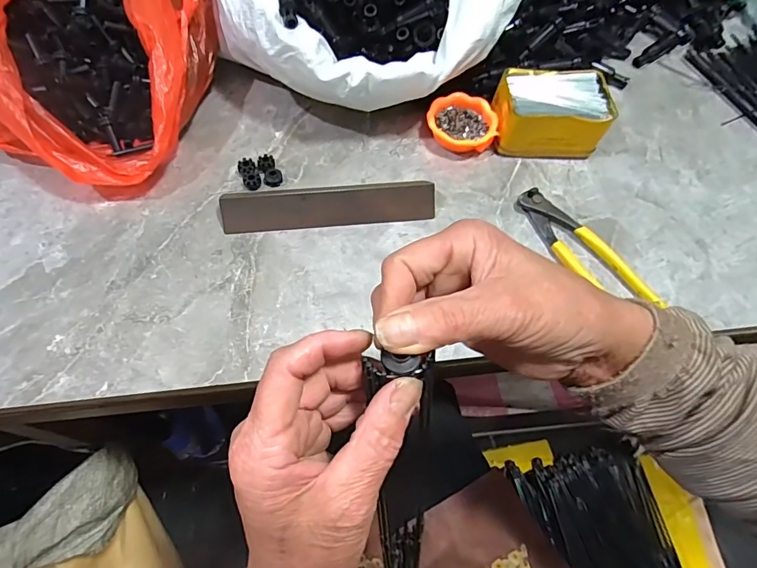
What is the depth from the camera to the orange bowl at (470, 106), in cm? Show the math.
Edge pixels: (426, 121), (498, 121)
Actual size across the line of sight ≈ 8.2 cm
Size in the image = 498 − 426 = 72 px
Focal length ≈ 460 px
Depth = focal length × actual size ÷ size in the image = 460 × 8.2 ÷ 72 = 52.4 cm
